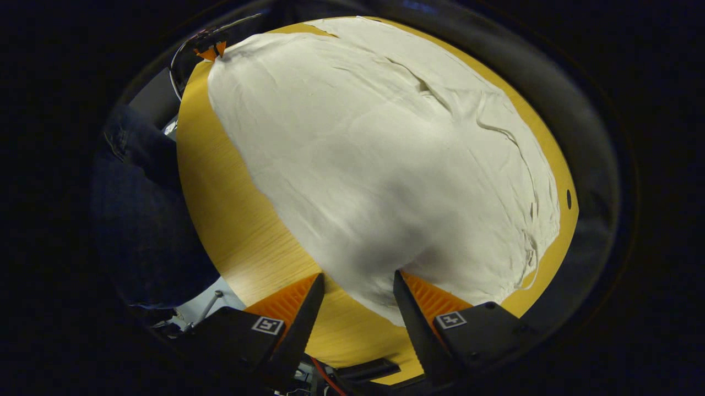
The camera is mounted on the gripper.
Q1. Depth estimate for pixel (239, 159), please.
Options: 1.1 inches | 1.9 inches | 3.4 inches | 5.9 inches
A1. 5.9 inches

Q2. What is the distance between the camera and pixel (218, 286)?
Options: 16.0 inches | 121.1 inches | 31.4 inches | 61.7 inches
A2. 31.4 inches

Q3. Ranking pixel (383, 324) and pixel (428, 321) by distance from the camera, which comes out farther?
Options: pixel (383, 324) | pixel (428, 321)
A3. pixel (383, 324)

